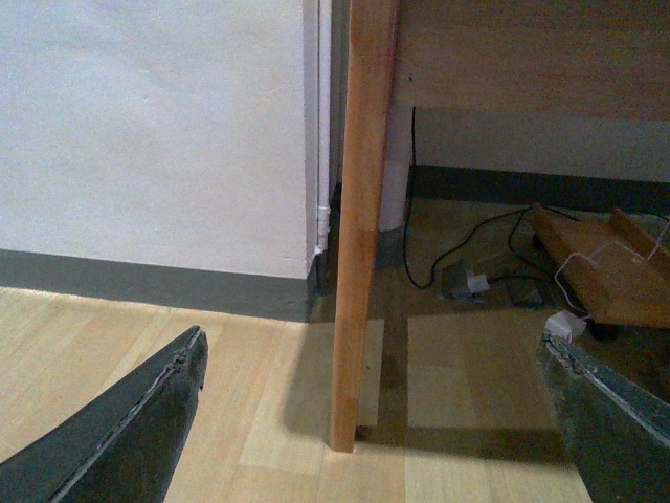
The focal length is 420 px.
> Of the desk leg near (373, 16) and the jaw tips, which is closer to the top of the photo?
The desk leg near (373, 16) is closer to the top edge than the jaw tips.
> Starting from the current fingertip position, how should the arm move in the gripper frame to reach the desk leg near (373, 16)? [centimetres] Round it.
The desk leg near (373, 16) is 2 centimeters to the right, 7 centimeters up and 30 centimeters forward.
